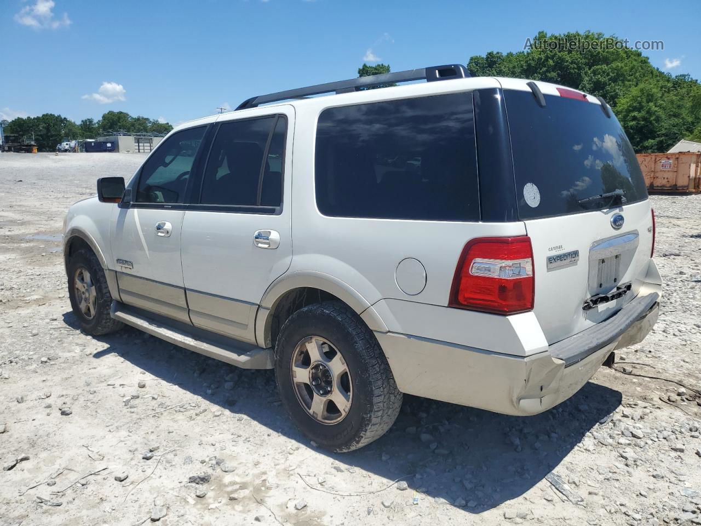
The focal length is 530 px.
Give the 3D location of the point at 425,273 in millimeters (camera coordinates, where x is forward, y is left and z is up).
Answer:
(2592, -366, -52)

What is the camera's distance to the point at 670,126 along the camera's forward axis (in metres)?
42.3

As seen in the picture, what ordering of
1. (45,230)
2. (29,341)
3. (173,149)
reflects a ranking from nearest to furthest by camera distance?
(173,149), (29,341), (45,230)

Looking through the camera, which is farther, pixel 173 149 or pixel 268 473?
pixel 173 149

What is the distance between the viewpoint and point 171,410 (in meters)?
3.84

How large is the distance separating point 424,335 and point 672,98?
58.2 meters

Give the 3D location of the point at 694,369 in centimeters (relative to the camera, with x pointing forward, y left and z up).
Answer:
(427, -277, -86)

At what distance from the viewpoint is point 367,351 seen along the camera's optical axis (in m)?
2.88

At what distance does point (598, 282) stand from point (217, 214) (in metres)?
2.46

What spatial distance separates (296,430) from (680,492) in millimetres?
2228

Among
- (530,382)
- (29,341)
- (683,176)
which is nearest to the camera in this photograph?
(530,382)

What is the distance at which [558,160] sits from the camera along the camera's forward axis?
8.95 feet

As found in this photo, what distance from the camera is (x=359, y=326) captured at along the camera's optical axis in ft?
9.64

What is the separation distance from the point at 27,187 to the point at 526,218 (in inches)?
1120

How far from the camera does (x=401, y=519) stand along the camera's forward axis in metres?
2.65

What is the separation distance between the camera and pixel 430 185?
8.66 ft

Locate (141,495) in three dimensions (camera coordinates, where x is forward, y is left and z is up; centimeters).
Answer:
(287, 114, -126)

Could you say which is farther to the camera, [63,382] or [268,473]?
[63,382]

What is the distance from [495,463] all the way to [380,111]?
7.02 ft

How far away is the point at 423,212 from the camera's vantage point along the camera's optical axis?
2.64m

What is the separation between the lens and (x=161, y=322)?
440 cm

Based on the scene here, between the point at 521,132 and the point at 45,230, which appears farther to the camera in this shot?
the point at 45,230

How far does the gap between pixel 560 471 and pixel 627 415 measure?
899mm
